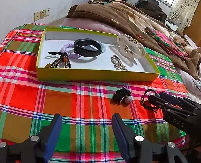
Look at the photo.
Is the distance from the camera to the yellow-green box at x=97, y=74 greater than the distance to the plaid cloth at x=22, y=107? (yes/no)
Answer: yes
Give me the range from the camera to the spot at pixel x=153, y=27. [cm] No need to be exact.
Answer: Looks like 97cm.
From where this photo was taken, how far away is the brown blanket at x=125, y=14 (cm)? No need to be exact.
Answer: Maybe 66cm.
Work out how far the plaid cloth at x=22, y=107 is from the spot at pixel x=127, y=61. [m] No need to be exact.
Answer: ~0.26m
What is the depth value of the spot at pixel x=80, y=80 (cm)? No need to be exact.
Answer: The spot at pixel x=80, y=80 sits about 21cm away.
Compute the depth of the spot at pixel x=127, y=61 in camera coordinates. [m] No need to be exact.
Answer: About 0.30m.
